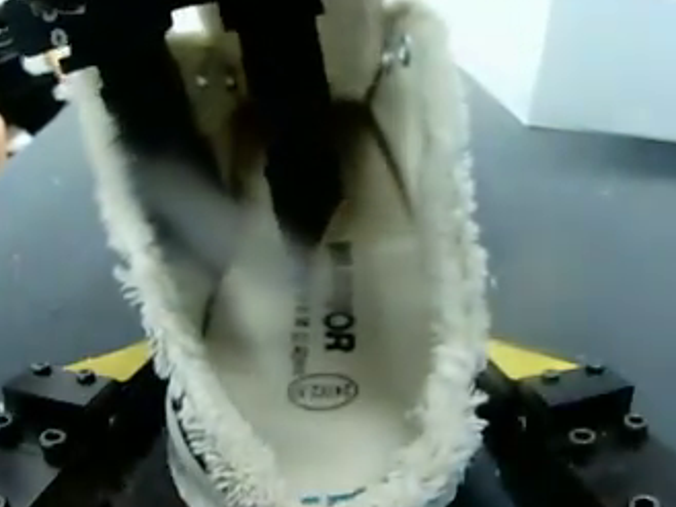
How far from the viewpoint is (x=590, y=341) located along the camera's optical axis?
5.79 inches

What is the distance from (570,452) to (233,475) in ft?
0.198

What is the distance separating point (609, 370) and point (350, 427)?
2.25 inches

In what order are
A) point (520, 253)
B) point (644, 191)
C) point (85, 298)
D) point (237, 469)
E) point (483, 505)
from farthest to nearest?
point (644, 191)
point (520, 253)
point (85, 298)
point (483, 505)
point (237, 469)

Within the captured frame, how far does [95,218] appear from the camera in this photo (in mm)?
191

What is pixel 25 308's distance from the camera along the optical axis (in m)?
0.141

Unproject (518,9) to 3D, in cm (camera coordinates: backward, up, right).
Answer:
(-30.1, 19.9, 15.5)

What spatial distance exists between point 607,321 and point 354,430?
0.128m

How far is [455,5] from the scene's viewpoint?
1.451ft

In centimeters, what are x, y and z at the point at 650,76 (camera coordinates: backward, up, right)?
(-29.5, 14.6, 28.4)

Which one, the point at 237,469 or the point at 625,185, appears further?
the point at 625,185

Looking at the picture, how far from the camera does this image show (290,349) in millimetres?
106

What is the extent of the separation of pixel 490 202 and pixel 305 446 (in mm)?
179

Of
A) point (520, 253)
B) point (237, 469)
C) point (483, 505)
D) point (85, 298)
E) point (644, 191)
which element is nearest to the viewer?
point (237, 469)

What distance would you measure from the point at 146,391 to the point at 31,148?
25.5cm

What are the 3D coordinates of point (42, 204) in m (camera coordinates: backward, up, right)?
(-0.197, 0.022, -0.160)

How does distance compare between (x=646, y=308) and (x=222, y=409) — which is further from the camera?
(x=646, y=308)

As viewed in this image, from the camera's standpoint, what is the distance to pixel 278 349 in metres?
0.105

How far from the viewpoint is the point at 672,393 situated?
0.124m

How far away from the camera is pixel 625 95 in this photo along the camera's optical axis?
0.307m

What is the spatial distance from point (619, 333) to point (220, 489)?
156 mm

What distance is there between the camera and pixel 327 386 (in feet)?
0.321
